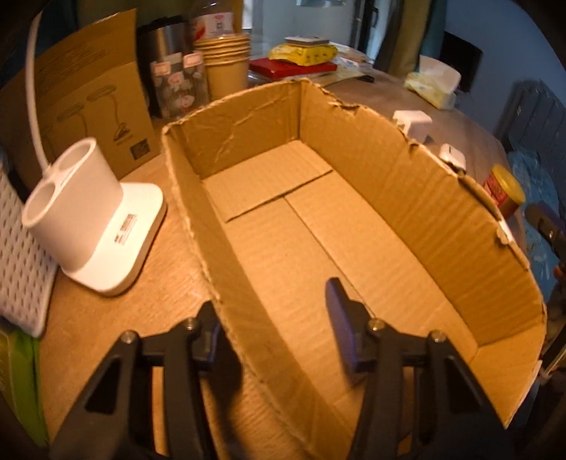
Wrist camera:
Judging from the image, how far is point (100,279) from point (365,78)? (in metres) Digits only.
0.585
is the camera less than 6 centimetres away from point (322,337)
No
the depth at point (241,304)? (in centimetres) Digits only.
8.8
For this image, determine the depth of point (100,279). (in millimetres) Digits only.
109
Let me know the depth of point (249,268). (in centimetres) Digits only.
13.2
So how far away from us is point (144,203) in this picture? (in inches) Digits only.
5.9
